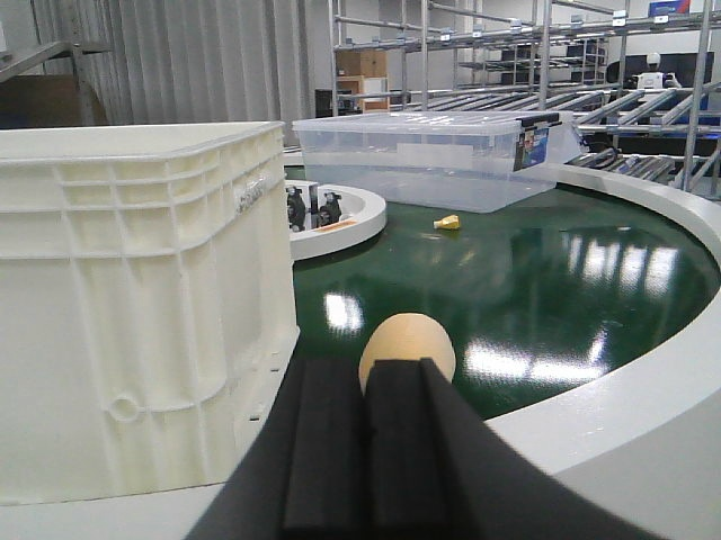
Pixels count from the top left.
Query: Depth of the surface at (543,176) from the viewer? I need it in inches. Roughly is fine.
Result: 44 inches
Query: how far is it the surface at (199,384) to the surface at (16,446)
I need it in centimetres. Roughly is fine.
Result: 11 centimetres
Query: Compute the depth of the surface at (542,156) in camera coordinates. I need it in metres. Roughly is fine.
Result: 1.11 metres
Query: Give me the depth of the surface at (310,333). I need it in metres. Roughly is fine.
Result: 0.59 metres
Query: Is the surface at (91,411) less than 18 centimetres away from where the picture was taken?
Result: no
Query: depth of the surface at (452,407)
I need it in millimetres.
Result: 97 millimetres
